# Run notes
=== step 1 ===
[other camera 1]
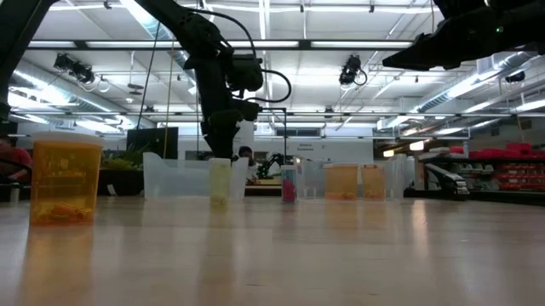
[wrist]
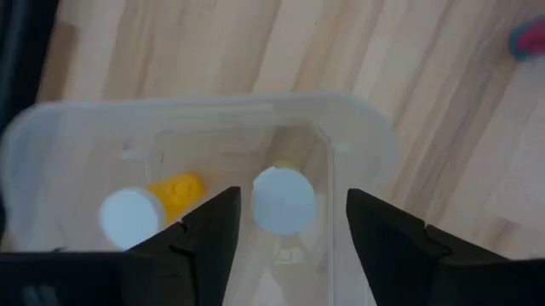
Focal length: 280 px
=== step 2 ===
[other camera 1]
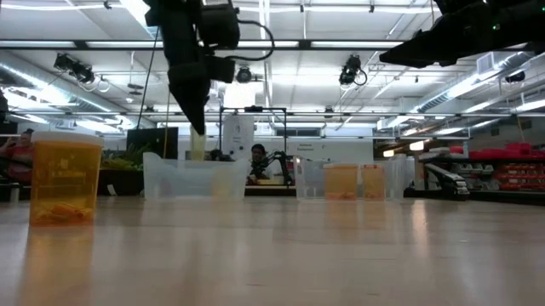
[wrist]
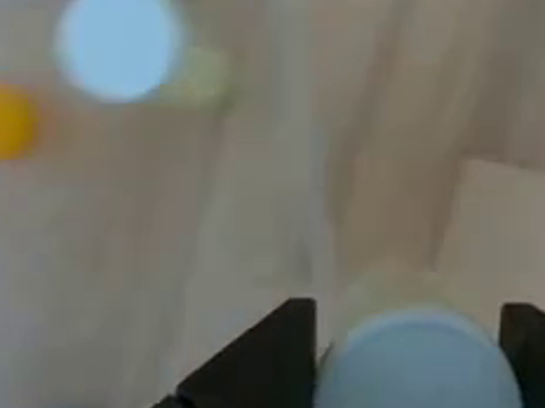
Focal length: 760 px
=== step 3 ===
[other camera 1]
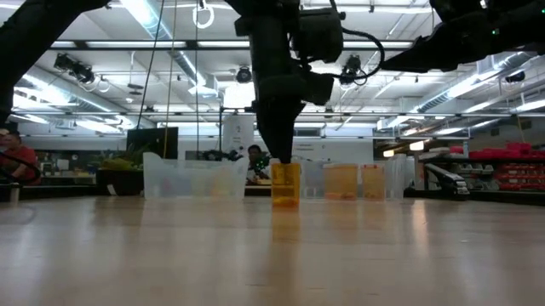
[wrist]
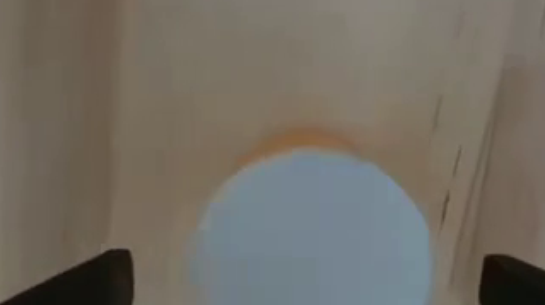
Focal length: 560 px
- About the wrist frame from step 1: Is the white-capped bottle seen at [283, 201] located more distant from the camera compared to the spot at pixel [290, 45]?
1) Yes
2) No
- 2
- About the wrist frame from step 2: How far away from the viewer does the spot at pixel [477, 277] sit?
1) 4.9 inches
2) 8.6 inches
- 2
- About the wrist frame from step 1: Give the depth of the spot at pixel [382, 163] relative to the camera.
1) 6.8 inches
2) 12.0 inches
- 1
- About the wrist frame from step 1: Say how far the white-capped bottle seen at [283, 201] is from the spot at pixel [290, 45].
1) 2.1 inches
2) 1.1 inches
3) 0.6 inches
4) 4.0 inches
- 4
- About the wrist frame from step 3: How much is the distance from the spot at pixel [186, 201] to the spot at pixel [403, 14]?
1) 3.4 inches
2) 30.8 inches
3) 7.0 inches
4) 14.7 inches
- 1
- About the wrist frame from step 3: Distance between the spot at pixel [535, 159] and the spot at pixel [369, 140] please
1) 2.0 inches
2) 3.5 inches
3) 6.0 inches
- 1
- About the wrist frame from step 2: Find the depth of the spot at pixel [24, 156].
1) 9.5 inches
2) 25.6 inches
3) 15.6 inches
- 1
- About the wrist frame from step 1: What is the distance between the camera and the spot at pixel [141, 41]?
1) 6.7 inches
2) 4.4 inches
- 1
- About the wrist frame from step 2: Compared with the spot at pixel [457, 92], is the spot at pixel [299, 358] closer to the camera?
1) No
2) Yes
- 2
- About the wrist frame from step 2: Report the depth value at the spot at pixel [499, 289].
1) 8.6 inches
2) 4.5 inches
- 1
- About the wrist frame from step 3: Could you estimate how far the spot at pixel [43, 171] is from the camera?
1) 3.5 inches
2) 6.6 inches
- 2
